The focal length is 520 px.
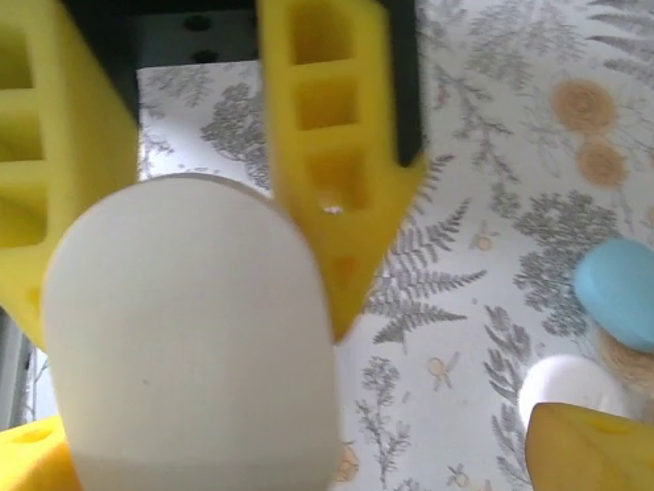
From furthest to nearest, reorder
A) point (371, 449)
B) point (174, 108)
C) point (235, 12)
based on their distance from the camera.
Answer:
point (174, 108), point (371, 449), point (235, 12)

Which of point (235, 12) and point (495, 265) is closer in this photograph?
point (235, 12)

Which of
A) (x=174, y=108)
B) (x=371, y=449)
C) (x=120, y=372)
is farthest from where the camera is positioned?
(x=174, y=108)

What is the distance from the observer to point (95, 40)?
0.312 feet

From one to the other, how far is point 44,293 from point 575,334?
0.262 metres

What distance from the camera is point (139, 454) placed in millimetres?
71

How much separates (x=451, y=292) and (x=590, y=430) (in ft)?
0.644

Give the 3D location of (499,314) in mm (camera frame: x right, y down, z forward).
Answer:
(89, 36, 270)

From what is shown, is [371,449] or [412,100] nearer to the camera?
[412,100]

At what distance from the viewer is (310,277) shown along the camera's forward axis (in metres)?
0.071

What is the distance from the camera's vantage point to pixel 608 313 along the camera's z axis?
9.87 inches

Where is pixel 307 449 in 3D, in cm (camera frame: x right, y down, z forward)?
(-0.3, 2.9, 7.4)

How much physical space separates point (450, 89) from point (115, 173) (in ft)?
0.869

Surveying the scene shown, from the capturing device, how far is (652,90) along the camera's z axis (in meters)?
0.324

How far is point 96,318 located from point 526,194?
0.894ft

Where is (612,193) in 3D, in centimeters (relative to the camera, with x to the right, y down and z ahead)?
(16.4, -3.0, 29.7)

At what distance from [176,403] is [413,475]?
7.96 inches

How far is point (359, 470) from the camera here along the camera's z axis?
0.793ft

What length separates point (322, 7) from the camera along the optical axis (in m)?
0.081

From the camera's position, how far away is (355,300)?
0.288 ft

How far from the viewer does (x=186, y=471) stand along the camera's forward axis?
7.1 cm

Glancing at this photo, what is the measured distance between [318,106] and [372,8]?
17 mm

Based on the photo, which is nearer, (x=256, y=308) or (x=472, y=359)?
(x=256, y=308)
